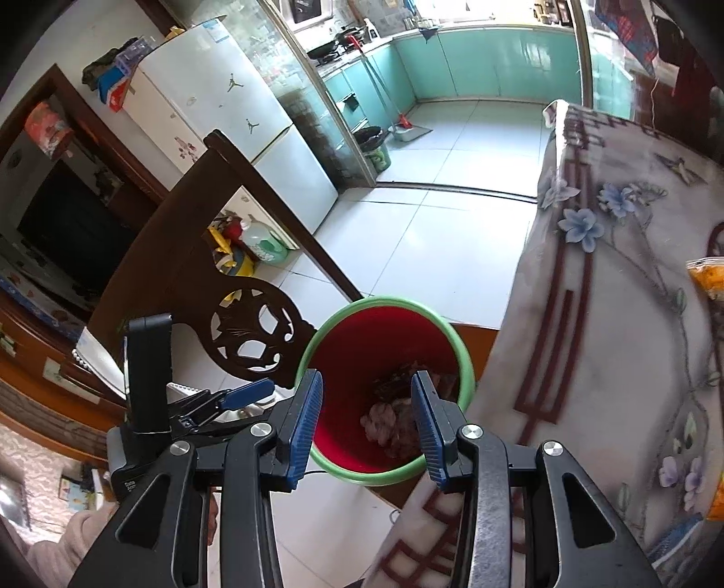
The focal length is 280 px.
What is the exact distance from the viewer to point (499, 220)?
1160 mm

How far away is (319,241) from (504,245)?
102.3cm

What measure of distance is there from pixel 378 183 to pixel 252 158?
2.681ft

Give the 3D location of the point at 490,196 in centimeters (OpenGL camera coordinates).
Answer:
(65.7, 56.3, -125.4)

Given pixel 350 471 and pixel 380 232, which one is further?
pixel 380 232

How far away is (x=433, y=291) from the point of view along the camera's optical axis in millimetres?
1134

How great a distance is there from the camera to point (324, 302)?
135.4 centimetres

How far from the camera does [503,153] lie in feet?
4.52

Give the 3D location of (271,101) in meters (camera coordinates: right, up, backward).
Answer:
(-0.478, 1.064, -1.110)

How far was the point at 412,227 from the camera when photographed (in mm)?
1356

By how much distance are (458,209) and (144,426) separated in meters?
1.45

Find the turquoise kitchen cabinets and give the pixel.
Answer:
(475,64)

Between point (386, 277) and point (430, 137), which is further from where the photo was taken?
point (430, 137)

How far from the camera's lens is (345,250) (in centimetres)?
147.4

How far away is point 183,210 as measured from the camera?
0.31 m

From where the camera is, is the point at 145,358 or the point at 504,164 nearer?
the point at 145,358

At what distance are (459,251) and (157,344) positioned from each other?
121.3cm

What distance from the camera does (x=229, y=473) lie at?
5.9 centimetres
